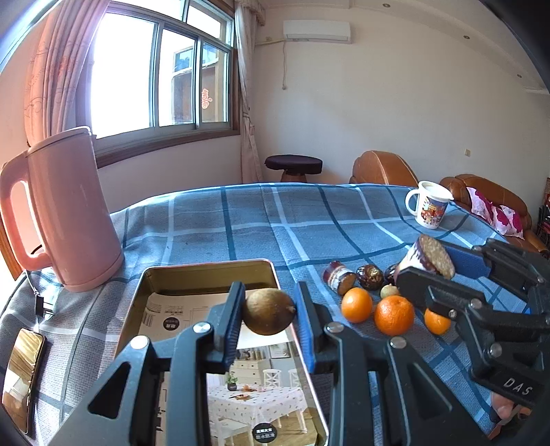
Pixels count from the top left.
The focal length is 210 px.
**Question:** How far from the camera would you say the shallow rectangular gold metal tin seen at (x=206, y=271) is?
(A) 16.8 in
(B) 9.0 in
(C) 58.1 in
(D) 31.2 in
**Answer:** B

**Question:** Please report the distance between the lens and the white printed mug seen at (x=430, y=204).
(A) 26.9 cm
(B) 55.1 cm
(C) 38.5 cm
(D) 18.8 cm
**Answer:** C

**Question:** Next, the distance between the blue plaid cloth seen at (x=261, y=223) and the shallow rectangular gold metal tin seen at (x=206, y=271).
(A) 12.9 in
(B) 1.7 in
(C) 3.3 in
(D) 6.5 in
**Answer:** D

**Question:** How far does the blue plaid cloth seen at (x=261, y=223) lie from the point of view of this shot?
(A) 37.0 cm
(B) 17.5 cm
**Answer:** A

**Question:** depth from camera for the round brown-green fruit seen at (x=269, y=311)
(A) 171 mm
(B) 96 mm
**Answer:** B

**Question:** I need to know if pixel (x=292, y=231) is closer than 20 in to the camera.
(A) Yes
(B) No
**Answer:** A

